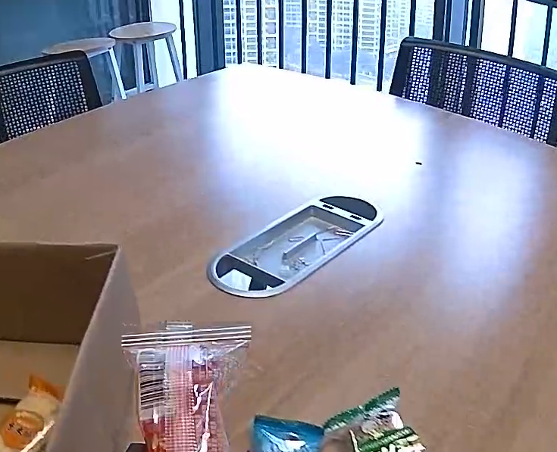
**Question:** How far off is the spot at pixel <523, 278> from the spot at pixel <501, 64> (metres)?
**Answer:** 0.684 meters

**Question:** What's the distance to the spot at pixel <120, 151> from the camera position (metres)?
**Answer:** 0.820 meters

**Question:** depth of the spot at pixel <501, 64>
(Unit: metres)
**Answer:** 1.083 meters

